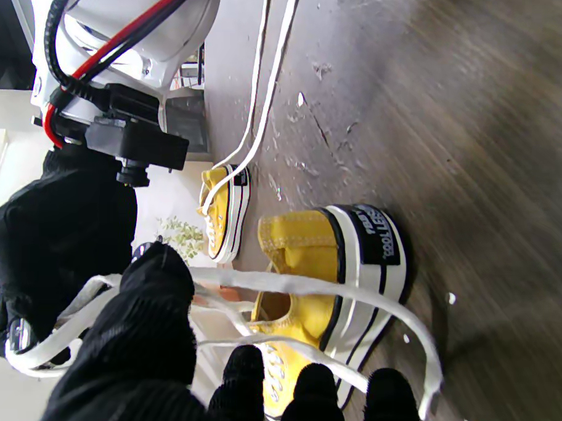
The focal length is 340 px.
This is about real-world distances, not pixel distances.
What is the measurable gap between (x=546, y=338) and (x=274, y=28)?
1.051 ft

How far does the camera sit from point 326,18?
0.753ft

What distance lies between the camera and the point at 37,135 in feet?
2.403

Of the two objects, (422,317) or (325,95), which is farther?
(325,95)

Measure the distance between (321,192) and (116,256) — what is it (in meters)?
0.149

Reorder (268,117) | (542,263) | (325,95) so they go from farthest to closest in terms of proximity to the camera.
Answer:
1. (268,117)
2. (325,95)
3. (542,263)

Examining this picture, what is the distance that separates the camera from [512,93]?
0.114m

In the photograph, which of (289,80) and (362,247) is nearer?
(362,247)

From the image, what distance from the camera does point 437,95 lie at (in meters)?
0.142

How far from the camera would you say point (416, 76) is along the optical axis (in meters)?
0.153

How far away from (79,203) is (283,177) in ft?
0.643

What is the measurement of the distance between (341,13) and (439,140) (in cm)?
11.6

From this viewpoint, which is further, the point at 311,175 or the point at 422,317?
the point at 311,175

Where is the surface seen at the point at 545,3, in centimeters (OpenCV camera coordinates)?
(7.0, -5.5, 10.4)

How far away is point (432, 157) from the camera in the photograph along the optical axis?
0.480 feet

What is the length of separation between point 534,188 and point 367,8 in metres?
0.126

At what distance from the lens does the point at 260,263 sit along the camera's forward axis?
45.2 cm

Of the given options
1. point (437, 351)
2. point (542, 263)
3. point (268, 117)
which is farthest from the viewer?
point (268, 117)

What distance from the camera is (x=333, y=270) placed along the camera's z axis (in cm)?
15.1

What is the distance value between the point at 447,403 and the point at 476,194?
83 millimetres

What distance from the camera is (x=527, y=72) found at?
11.0 centimetres

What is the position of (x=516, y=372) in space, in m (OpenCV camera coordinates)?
(0.072, 0.051, 0.115)

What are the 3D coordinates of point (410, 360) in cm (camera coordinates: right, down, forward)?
(5.8, 6.8, 16.2)
